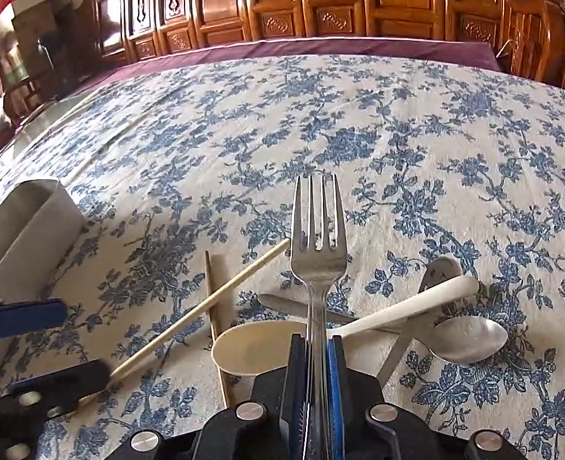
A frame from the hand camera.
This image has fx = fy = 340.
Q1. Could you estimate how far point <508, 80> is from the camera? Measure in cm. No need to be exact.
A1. 39 cm

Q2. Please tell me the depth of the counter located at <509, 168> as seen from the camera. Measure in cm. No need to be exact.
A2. 25 cm

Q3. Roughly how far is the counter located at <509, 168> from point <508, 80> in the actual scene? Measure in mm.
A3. 257 mm

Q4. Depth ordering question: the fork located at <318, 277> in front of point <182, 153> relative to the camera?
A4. yes

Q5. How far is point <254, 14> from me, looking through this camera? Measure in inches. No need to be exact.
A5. 43 in

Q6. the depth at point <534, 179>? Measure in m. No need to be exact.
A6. 0.23 m

